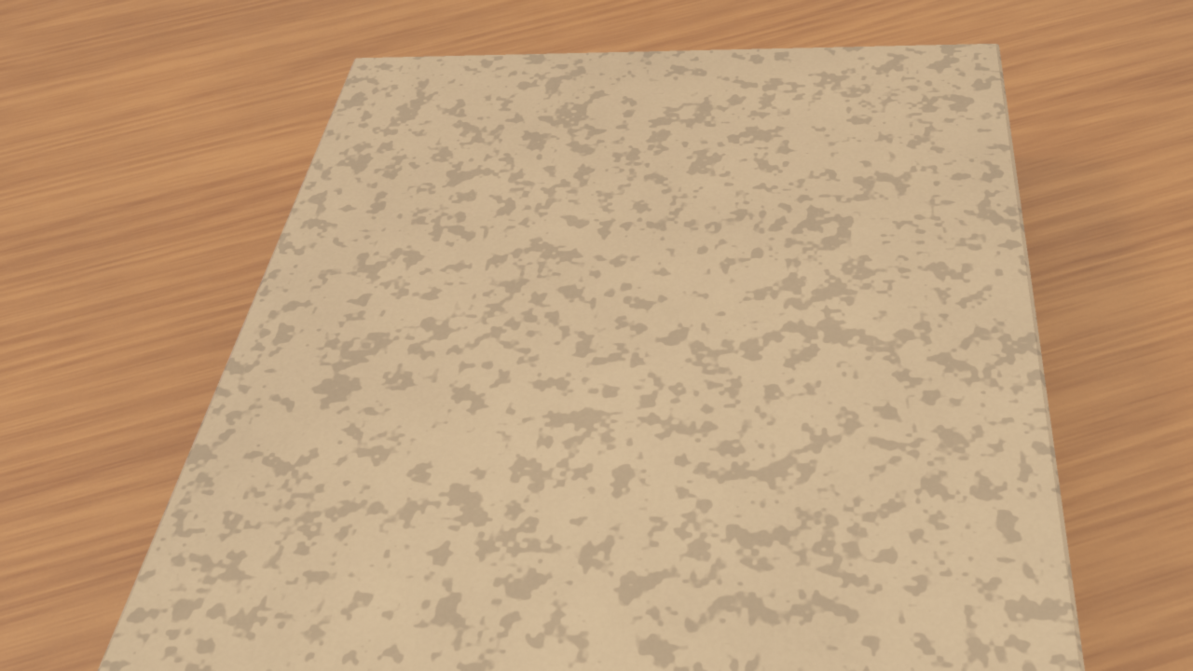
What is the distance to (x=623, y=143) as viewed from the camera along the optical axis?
300 mm

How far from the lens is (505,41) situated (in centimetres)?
38.9

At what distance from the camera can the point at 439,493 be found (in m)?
0.237

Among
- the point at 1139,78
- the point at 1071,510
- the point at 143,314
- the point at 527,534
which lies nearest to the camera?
the point at 527,534

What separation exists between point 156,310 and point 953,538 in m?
0.185

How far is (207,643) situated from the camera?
0.220 metres

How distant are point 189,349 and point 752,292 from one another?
125 mm

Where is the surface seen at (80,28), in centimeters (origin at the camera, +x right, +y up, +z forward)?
(-14.5, 8.6, 41.7)

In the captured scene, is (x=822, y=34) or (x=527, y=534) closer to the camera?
(x=527, y=534)

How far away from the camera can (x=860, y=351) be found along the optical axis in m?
0.250

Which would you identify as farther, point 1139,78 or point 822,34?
point 822,34

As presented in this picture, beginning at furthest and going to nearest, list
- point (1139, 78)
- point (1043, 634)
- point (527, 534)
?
point (1139, 78) > point (527, 534) > point (1043, 634)

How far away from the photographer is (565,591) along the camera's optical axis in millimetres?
220

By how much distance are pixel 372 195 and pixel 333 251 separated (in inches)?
0.69

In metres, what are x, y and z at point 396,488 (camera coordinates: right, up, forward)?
(-0.032, -0.025, 0.238)

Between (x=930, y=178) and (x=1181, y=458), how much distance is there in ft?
0.224

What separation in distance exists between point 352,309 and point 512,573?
0.231 ft

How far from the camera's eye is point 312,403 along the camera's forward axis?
0.835 ft

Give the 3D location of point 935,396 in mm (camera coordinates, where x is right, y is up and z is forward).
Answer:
(55, -10, 241)

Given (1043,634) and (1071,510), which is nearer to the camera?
(1043,634)

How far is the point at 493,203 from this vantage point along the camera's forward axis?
0.290 meters

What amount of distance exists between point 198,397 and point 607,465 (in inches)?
4.17

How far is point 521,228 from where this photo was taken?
283 millimetres
